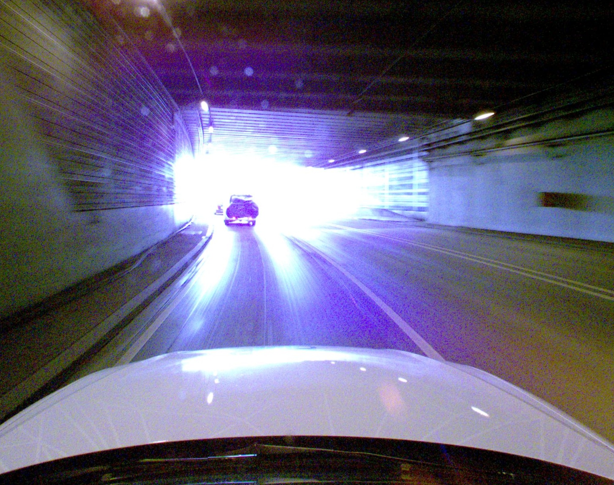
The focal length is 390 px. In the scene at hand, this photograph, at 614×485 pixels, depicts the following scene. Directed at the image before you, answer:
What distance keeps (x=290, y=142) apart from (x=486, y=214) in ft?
42.6

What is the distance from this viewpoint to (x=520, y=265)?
876cm

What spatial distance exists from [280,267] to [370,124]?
43.0ft

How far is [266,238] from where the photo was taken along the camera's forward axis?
593 inches

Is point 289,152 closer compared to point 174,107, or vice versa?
point 174,107

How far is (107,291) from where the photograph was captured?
6157 millimetres

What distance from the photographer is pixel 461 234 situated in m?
15.8

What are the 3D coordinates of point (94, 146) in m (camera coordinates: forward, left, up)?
(6.88, 3.95, 1.75)

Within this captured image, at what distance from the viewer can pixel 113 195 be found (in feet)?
26.4

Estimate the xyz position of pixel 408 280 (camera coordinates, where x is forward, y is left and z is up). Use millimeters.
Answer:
(7260, -1758, -629)

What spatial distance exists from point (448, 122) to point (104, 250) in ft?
54.8

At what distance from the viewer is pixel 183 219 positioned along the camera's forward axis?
64.2ft

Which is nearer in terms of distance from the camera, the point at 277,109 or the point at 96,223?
the point at 96,223

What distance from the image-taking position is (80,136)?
636cm

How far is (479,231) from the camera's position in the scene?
1629 cm

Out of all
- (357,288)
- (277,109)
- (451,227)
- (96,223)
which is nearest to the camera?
(357,288)

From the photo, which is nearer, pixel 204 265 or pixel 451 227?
pixel 204 265

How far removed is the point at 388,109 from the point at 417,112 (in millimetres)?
1228

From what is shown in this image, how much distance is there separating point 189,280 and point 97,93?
3.92 m

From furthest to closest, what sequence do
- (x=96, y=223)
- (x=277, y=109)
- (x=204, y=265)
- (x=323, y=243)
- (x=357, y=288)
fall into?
(x=277, y=109) → (x=323, y=243) → (x=204, y=265) → (x=96, y=223) → (x=357, y=288)

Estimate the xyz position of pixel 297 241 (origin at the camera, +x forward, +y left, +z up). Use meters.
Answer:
(13.67, 0.40, 0.05)

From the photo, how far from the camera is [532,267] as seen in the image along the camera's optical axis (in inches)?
333

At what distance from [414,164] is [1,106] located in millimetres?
24520
